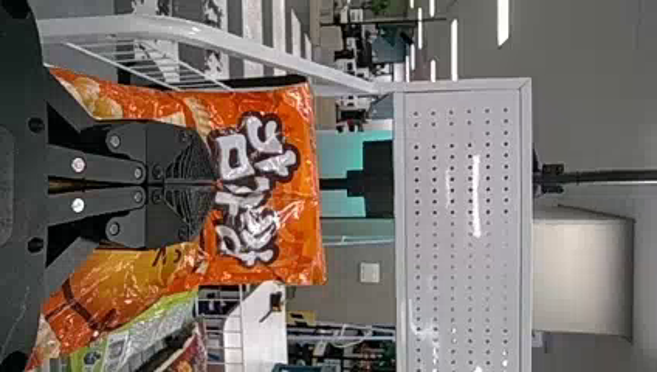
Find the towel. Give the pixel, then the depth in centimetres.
I can't find the towel in this picture.
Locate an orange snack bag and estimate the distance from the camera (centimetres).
(299, 256), 30 centimeters
